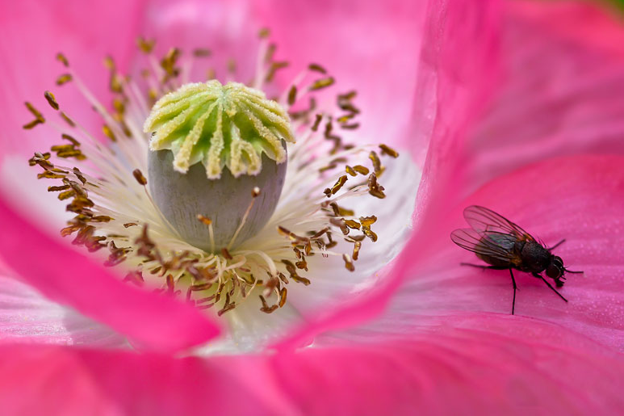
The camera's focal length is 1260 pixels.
1. Tell me how far into the scene the flower center seen at (215, 180) sits, measured from the camera. Report lengths in cm.
about 8.6 cm
2. What is the distance between the camera and the fly? Report lengths in cm.
about 8.2 cm
3. I need to know if the pale green ovary is closer than 5 cm to the camera. Answer yes or no.
no
4. How far are the fly seen at (508, 248) and the flower center seen at (215, 180) from each other? Report lengths in cm.
about 2.0 cm
